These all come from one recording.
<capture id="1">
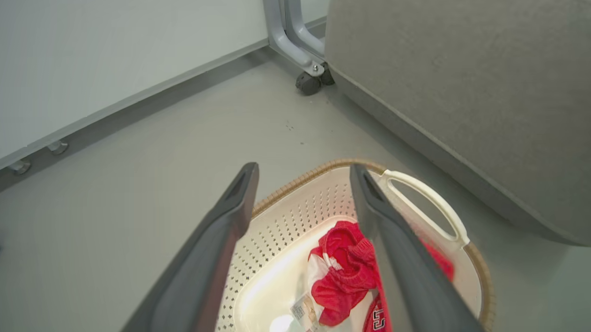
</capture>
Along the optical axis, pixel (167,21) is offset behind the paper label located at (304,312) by 0.111 metres.
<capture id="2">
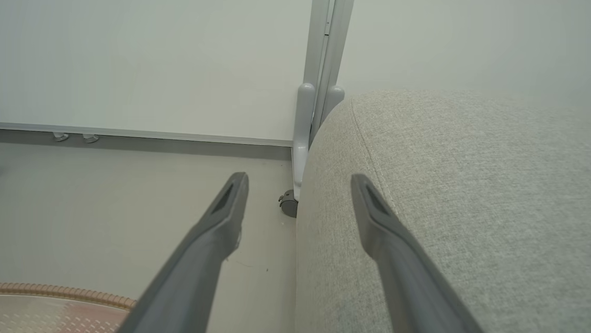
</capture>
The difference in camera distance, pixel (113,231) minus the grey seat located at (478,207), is 0.339 metres.
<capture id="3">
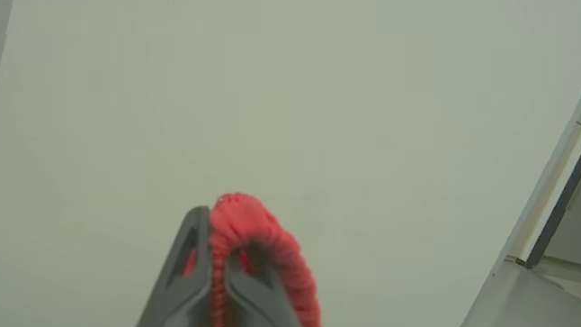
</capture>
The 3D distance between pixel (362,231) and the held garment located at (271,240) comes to 0.689 metres.
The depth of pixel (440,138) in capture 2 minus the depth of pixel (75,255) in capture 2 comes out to -0.235 metres.
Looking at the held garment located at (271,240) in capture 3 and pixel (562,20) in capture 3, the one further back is pixel (562,20) in capture 3.
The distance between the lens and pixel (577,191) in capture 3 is 4.132 metres.
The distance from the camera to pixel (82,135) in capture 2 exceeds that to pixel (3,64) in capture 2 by 0.210 metres.
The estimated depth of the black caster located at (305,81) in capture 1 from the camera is 0.552 metres.
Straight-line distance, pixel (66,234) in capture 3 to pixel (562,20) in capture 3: 0.879 metres.
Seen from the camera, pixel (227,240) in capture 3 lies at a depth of 0.091 metres.
